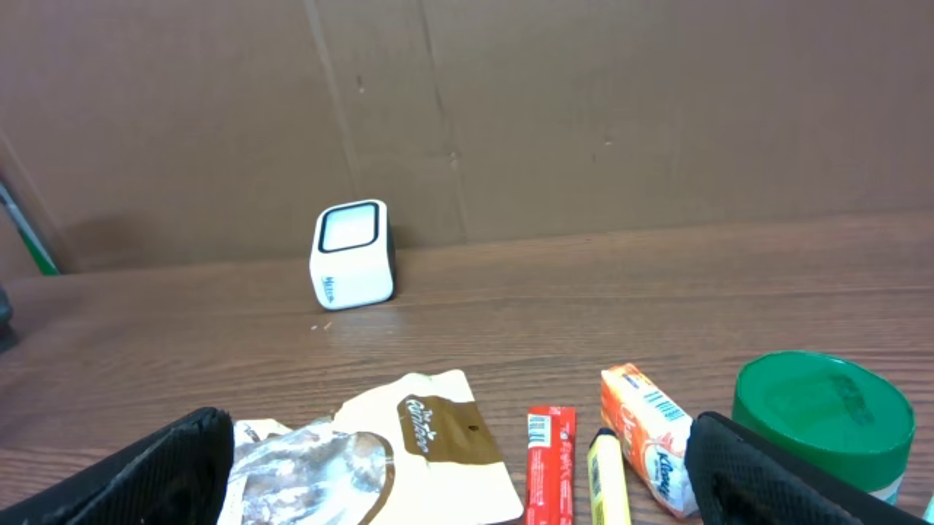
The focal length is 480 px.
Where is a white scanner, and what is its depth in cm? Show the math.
Pixel: (353, 255)
Opposite edges: (309, 261), (391, 249)
Apparent size = sqrt((391 - 309)^2 + (261 - 249)^2) = 83 px
True size ≈ 9.4 cm
Depth = focal length * true size / apparent size = 480 * 9.4 / 83 = 54.4 cm
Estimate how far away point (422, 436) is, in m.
0.313
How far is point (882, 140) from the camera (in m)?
0.493
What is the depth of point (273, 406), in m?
0.410
